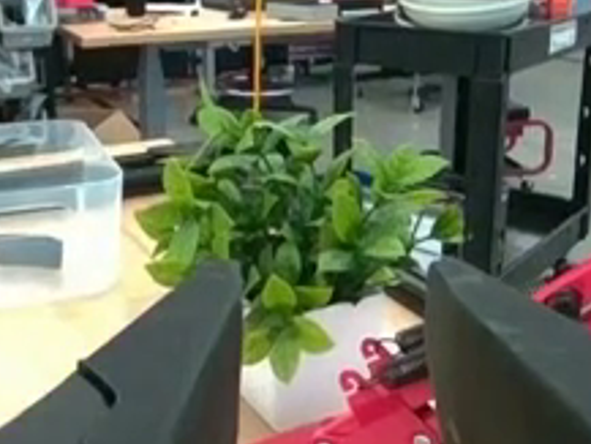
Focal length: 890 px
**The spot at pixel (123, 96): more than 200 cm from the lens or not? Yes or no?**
Yes.

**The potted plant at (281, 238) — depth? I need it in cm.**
39.7 cm.

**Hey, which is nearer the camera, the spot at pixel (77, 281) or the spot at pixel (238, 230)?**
The spot at pixel (238, 230).

